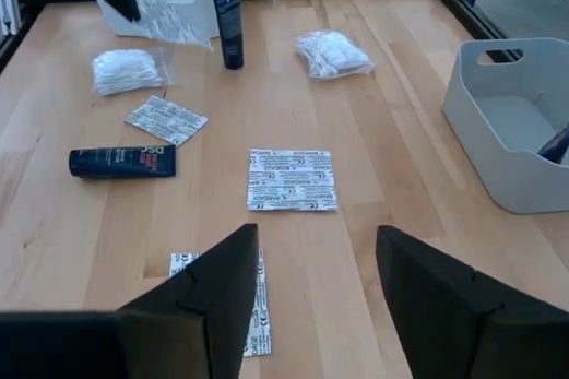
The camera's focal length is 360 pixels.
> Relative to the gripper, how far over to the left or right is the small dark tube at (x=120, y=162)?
I'd say 18.3cm left.
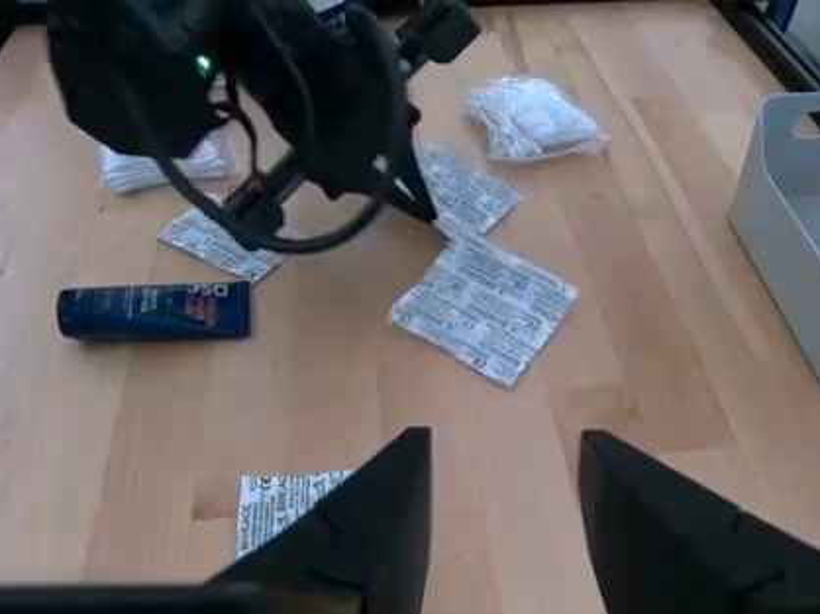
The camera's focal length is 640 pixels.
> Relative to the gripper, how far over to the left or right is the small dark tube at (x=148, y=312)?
I'd say 18.4cm left.
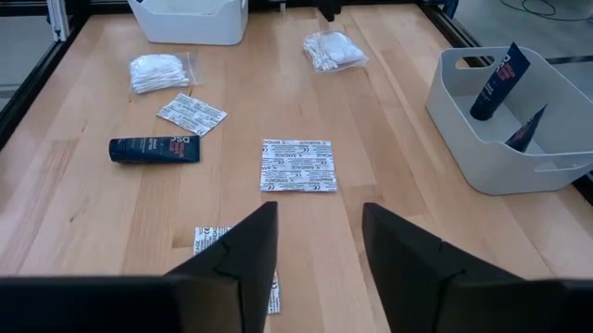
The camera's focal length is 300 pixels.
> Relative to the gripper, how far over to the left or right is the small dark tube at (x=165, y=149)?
I'd say 17.0cm left.
